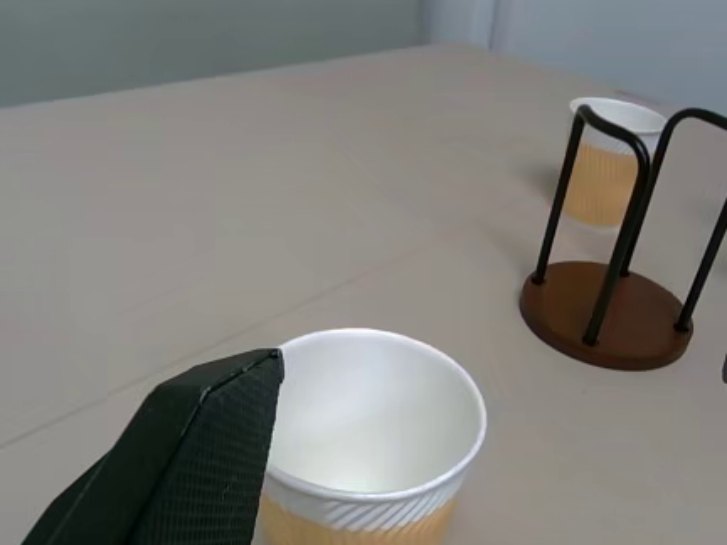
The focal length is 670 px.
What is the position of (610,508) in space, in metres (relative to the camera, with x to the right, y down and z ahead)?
(0.104, 0.100, 0.264)

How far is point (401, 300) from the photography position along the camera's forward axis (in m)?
0.390

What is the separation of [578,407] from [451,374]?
0.129 meters

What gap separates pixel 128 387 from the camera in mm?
322

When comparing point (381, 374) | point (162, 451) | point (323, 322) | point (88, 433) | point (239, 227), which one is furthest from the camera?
point (239, 227)

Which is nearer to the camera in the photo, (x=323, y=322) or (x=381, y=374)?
(x=381, y=374)

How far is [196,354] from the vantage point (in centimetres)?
34.4

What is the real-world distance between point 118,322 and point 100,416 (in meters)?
0.072

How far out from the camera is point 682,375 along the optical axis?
33.9cm

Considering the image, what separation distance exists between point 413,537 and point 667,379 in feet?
0.707

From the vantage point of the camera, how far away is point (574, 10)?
0.954 metres

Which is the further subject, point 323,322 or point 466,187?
point 466,187

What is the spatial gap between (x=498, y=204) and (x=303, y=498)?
378mm

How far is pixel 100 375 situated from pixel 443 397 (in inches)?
7.35

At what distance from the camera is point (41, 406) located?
0.309 metres

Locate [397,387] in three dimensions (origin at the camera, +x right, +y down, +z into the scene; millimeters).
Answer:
(12, 41, 232)

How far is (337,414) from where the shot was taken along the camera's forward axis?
0.236 meters

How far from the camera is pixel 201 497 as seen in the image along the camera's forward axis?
0.072 m

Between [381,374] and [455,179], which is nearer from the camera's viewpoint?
[381,374]

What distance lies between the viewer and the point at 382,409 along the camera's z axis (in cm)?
23.5

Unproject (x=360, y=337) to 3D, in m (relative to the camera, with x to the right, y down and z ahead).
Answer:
(-0.001, 0.023, 0.232)

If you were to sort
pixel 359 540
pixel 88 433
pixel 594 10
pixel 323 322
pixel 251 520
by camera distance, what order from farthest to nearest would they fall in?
pixel 594 10 > pixel 323 322 > pixel 88 433 > pixel 359 540 > pixel 251 520

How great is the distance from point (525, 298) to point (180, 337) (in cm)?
19.4
